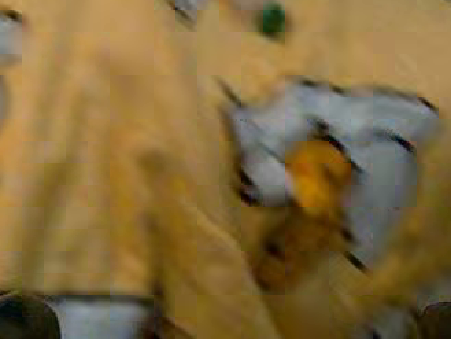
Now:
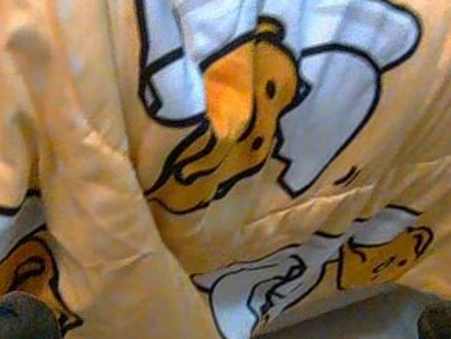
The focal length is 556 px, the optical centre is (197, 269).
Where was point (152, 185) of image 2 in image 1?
[254, 263]
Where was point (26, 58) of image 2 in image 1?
[147, 171]
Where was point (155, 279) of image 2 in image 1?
out of view
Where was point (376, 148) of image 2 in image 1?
[425, 216]
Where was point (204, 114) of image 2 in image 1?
[290, 193]
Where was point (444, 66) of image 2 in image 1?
out of view
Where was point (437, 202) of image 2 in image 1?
out of view
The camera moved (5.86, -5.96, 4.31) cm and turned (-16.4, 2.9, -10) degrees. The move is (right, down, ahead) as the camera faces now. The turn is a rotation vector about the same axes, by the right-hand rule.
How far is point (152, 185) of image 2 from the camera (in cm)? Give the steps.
Same point in image 1: (254, 263)
Lens distortion: small
With the camera's turn undone = (254, 263) rotated by (16.4, -2.9, 10) degrees = (242, 108)
Parallax in x = 242 - 152 = 90 px
Pixels from centre = 242 - 197 = 45 px
Depth = (focal length · move right - pixels from centre · move ahead) / parallax = (556 · 5.86 - 45 · 4.31) / 90 = (3258.16 - 193.95) / 90 = 3064.21 / 90 = 34.0 cm
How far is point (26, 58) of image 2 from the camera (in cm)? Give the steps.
Same point in image 1: (147, 171)
Lens distortion: small
With the camera's turn undone = (147, 171) rotated by (16.4, -2.9, 10) degrees = (147, -18)
Parallax in x = 147 - 26 = 121 px
Pixels from centre = 147 - 197 = -50 px
Depth = (focal length · move right - pixels from centre · move ahead) / parallax = (556 · 5.86 - (-50) · 4.31) / 121 = (3258.16 - (-215.5)) / 121 = 3473.66 / 121 = 28.7 cm
